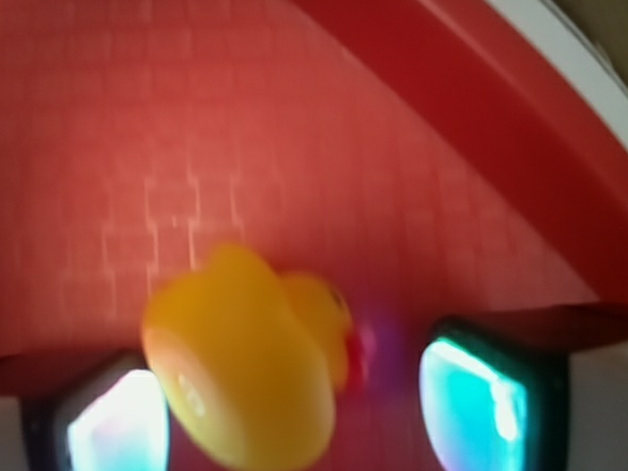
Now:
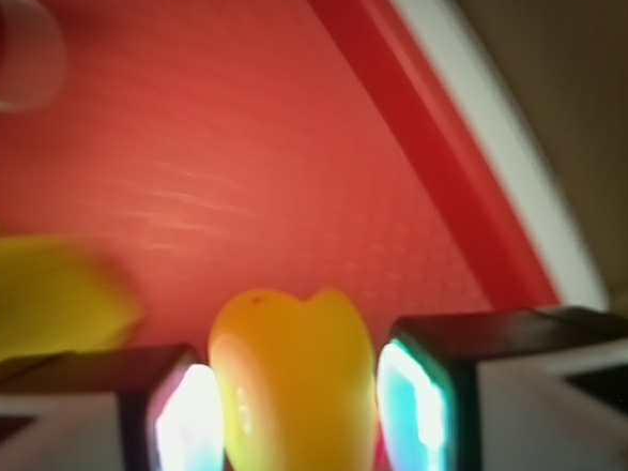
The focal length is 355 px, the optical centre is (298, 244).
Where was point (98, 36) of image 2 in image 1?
out of view
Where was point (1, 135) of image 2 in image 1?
out of view
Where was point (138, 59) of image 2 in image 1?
out of view
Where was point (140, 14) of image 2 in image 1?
out of view
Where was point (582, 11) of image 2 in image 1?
out of view
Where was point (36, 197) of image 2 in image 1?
out of view
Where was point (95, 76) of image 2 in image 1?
out of view
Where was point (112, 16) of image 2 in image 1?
out of view
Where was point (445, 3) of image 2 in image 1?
out of view
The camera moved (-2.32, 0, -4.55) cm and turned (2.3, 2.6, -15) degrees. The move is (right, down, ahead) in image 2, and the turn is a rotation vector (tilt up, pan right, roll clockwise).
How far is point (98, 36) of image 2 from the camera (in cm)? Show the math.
In image 1: out of view, so can't triangulate
Depth by eye ≈ 9.9 cm
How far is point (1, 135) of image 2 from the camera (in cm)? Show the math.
In image 1: out of view, so can't triangulate
Depth by eye ≈ 9.3 cm
